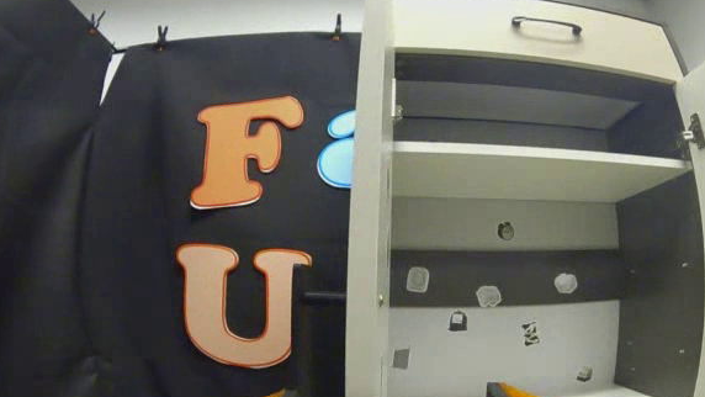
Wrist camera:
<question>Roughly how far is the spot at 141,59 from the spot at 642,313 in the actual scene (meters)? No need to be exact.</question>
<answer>1.45</answer>
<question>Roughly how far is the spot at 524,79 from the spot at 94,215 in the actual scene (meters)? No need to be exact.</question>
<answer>0.94</answer>
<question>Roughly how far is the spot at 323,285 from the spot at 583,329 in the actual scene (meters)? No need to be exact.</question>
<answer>0.57</answer>
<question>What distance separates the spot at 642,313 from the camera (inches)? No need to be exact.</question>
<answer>22</answer>
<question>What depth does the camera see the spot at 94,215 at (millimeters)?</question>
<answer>794</answer>
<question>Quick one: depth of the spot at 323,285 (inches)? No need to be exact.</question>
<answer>33</answer>
